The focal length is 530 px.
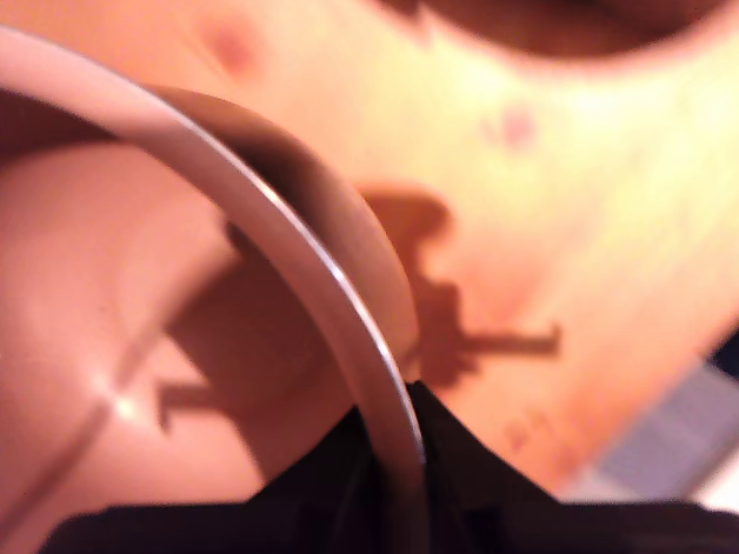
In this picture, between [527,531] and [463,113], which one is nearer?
[527,531]

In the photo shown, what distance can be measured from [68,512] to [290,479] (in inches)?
4.92

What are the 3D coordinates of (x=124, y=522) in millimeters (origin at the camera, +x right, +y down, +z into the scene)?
(-26, 26, 57)

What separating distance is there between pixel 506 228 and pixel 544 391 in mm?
102

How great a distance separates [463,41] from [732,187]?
0.505 ft

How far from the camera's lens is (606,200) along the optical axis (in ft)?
0.92

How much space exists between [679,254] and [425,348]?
14.8 centimetres

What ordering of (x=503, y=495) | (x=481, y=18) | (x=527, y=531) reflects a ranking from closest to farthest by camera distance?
(x=527, y=531) → (x=503, y=495) → (x=481, y=18)

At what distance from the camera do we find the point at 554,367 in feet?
1.03

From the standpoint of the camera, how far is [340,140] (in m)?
0.30

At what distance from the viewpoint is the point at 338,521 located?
76 mm

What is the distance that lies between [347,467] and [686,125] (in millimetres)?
258

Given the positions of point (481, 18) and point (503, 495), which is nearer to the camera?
point (503, 495)

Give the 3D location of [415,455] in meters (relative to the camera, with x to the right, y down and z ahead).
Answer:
(0.009, 0.033, 0.099)

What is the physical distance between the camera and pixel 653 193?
27.4 cm

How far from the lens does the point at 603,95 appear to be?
26.5cm

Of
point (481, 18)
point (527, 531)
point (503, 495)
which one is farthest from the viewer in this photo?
point (481, 18)

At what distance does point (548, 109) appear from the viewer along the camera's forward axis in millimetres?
271

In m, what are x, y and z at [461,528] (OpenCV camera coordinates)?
(0.013, 0.035, 0.075)

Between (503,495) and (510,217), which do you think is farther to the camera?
(510,217)

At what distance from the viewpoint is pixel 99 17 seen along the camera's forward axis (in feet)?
1.01

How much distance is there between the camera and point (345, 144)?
298mm

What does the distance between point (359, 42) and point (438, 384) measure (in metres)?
0.20
